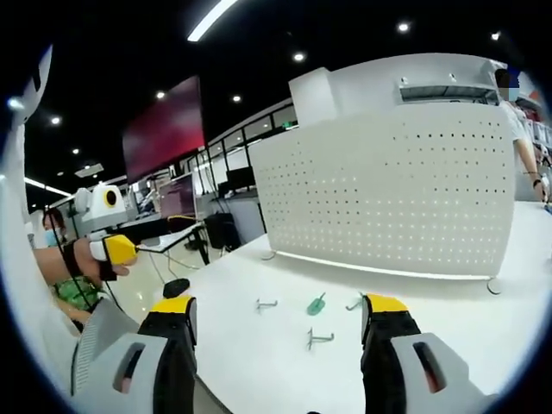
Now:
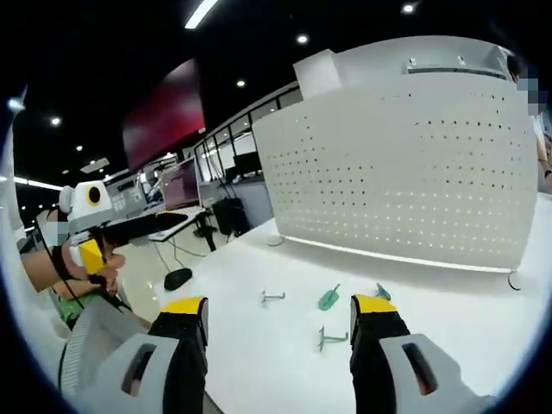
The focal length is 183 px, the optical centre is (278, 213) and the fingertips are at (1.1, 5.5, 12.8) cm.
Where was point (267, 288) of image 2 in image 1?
[261, 297]
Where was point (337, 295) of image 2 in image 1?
[324, 302]
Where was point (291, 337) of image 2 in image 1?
[282, 338]
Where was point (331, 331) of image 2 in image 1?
[319, 332]
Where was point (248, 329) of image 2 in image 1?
[244, 331]
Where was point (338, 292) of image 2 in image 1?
[324, 300]
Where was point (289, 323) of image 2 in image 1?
[281, 327]
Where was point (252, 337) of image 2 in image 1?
[247, 339]
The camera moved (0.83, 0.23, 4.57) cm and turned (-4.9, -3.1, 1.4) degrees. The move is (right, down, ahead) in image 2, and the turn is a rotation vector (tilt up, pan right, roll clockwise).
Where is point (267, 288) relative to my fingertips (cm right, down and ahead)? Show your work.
In image 1: (261, 297)
Lens distortion: small
With the camera's turn undone = (261, 297) rotated by (4.9, 3.1, -1.4) degrees = (273, 279)
Parallax in y = 279 - 288 = -9 px, too small to triangulate
Depth ~ 36.9 cm
Right of the camera ~ -2.3 cm
Down from the camera ~ 16.2 cm
Offset = (right, down, depth) - fingertips = (-2.3, 16.2, 36.9) - (1.1, 5.5, 12.8) = (-3.4, 10.7, 24.1) cm
Between the fingers? no
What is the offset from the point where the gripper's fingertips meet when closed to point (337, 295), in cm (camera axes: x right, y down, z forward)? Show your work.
In image 1: (324, 302)
Lens distortion: too large to triangulate
Depth ~ 29.7 cm
Right of the camera ~ 10.8 cm
Down from the camera ~ 15.0 cm
Offset = (right, down, depth) - fingertips = (10.8, 15.0, 29.7) - (1.1, 5.5, 12.8) = (9.7, 9.5, 16.9) cm
Between the fingers? no
